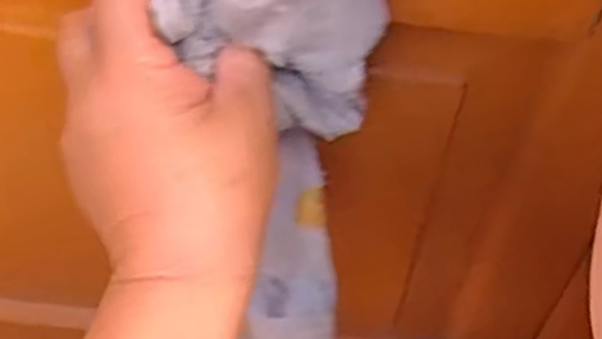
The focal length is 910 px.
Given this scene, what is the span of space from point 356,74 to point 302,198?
0.095m

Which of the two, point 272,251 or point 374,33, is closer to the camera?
point 374,33

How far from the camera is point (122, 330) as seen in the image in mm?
332

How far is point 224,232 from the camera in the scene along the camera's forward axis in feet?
1.112

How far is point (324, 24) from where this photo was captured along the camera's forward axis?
0.353 m

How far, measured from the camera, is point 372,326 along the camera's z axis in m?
0.694

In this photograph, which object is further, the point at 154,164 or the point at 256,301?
the point at 256,301

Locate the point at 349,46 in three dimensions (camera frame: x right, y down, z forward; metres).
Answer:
(0.019, -0.049, 0.360)

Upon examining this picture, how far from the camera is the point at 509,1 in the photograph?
0.393 meters

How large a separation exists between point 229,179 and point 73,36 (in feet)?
0.296

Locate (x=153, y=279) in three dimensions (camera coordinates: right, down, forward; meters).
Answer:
(-0.054, 0.040, 0.339)

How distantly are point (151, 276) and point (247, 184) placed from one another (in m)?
0.049

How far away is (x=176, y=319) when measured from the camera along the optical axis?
0.332 m

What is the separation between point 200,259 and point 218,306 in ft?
0.062

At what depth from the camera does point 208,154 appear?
34.0 cm

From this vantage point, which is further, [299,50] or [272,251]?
[272,251]

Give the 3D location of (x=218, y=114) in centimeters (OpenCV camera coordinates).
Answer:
(-3.1, -2.1, 34.6)

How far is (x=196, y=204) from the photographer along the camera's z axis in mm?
336

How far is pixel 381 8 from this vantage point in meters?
0.366

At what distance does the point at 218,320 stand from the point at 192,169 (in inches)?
2.23
